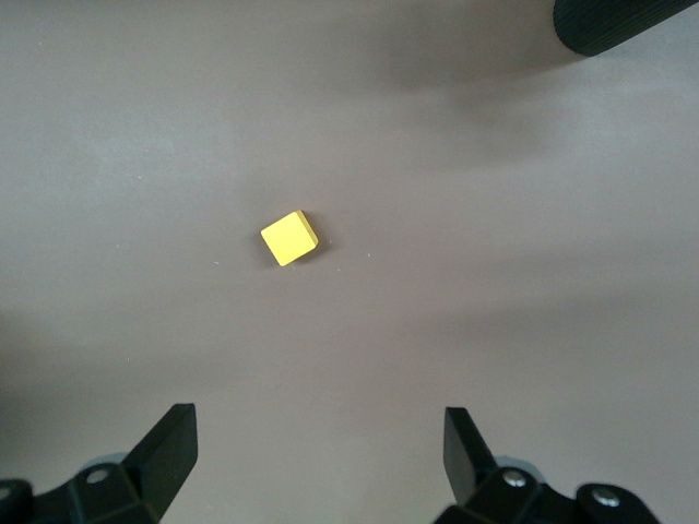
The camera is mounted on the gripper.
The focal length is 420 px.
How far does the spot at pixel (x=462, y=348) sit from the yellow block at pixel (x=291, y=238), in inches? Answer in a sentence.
The 3D distance between the yellow block at pixel (x=291, y=238) and the spot at pixel (x=462, y=348) comes to 11.0 in.
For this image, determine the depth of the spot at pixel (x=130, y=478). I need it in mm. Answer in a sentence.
The depth of the spot at pixel (x=130, y=478) is 113 mm.
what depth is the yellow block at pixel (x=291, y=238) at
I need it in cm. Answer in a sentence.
The yellow block at pixel (x=291, y=238) has a depth from the camera of 49.8 cm.
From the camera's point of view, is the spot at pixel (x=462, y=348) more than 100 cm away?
no
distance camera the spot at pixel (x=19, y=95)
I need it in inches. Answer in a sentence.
From the lens, the spot at pixel (x=19, y=95) is about 20.3 in away.
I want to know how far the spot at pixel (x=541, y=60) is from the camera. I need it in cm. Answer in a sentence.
From where the picture was taken, the spot at pixel (x=541, y=60) is about 51.0 cm away.
